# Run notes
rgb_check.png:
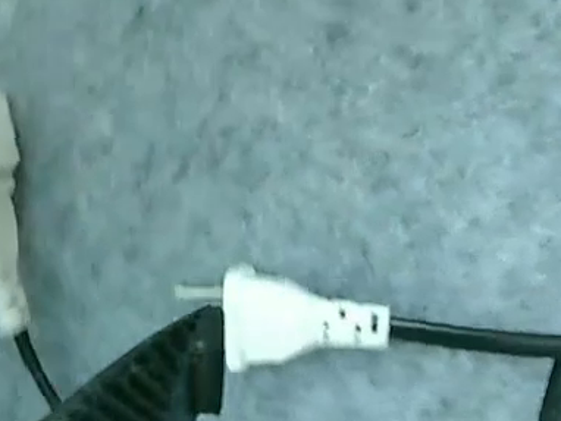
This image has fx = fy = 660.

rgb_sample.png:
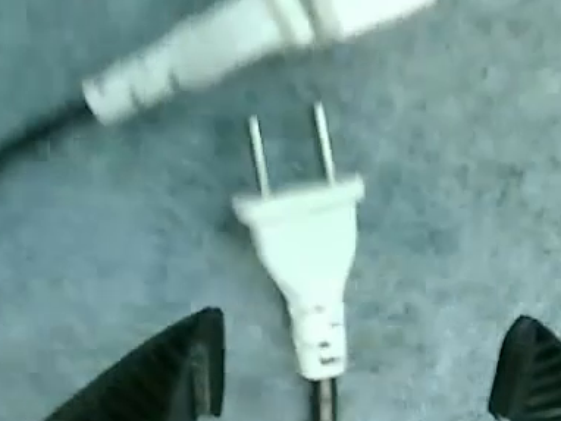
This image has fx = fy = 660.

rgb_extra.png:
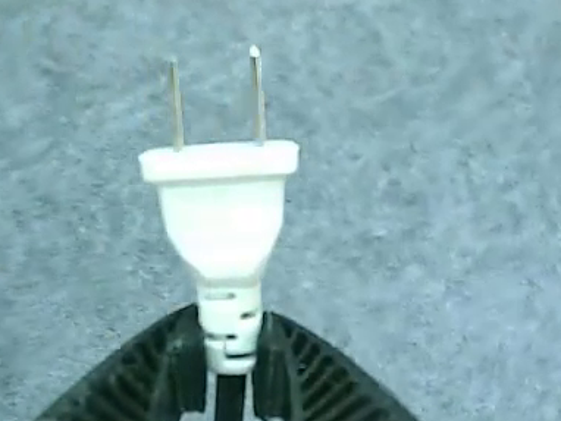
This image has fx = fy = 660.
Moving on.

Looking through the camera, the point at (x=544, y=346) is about 25.1 cm away.
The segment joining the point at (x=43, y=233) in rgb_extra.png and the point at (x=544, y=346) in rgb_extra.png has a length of 18.4 cm.
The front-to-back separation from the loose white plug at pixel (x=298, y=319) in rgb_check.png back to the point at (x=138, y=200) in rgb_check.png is 2.6 cm.
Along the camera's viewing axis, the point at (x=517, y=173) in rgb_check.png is 15.1 cm out.
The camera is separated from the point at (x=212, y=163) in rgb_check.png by 17.2 cm.
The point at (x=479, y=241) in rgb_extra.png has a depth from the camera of 24.6 cm.
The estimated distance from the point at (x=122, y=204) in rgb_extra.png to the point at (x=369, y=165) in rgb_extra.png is 8.7 cm.
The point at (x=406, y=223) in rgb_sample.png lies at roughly 14.1 cm from the camera.
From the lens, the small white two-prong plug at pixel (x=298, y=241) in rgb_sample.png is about 12.9 cm away.
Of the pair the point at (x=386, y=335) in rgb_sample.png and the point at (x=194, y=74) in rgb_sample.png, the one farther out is the point at (x=386, y=335) in rgb_sample.png.
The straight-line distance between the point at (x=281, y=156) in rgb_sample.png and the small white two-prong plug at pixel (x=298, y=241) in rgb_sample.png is 1.8 cm.
